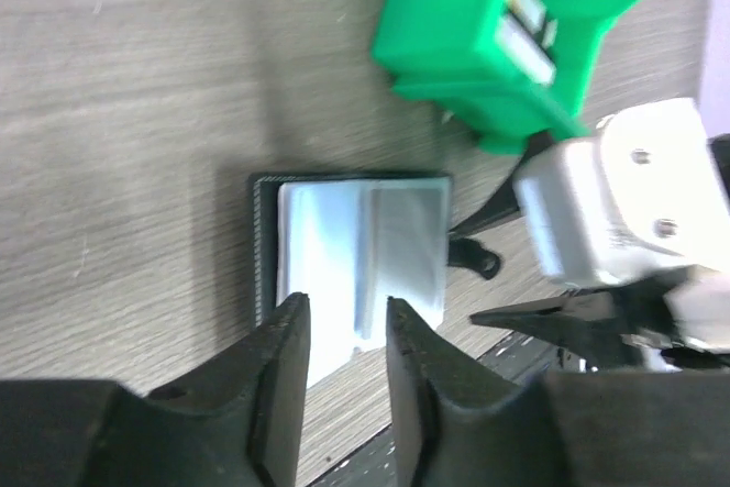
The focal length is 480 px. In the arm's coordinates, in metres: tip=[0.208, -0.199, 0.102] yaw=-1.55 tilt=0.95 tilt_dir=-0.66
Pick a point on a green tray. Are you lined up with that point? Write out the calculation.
Green tray: pixel (449, 65)
Spot straight below the gripper: (217, 256)
Offset right in the image ≈ 0.091 m
Offset up in the image ≈ 0.085 m
Image right, in the arm's axes = (cos(yaw), sin(yaw)) = (cos(-1.55), sin(-1.55)) = (0.021, -1.000)
Image up, in the arm's axes = (-sin(yaw), cos(yaw)) = (1.000, 0.021)
Move = offset right × image right + offset up × image up = 0.091 × (0.021, -1.000) + 0.085 × (1.000, 0.021) = (0.087, -0.089) m
Target = tip + move = (0.208, -0.199) + (0.087, -0.089) = (0.295, -0.288) m
Distance to move = √(0.087² + (-0.089)²) = 0.124 m
Lined up (within 0.02 m)? 0.124 ≥ 0.02, so no
